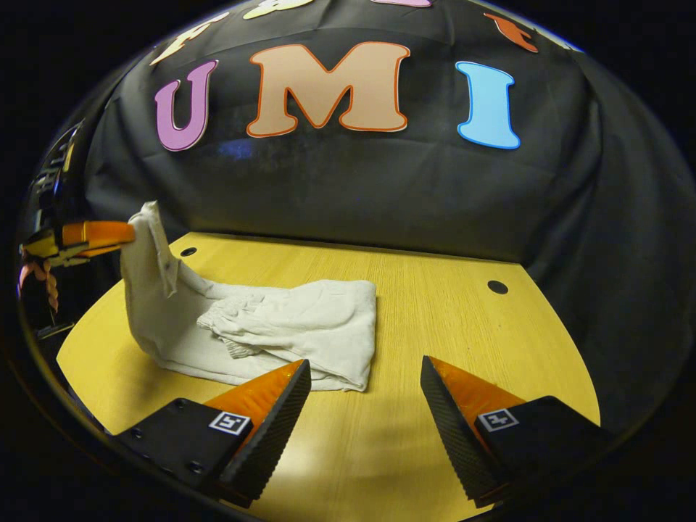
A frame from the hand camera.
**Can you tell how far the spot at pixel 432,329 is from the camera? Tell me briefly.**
The spot at pixel 432,329 sits 36.9 centimeters from the camera.

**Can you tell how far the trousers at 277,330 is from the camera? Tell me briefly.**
The trousers at 277,330 sits 32.2 centimeters from the camera.

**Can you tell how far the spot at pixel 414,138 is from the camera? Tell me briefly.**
The spot at pixel 414,138 sits 42.6 centimeters from the camera.

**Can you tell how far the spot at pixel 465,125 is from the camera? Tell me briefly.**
The spot at pixel 465,125 sits 38.5 centimeters from the camera.

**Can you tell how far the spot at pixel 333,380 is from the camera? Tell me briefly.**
The spot at pixel 333,380 sits 27.0 centimeters from the camera.

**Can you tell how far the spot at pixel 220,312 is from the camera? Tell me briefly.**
The spot at pixel 220,312 sits 34.6 centimeters from the camera.

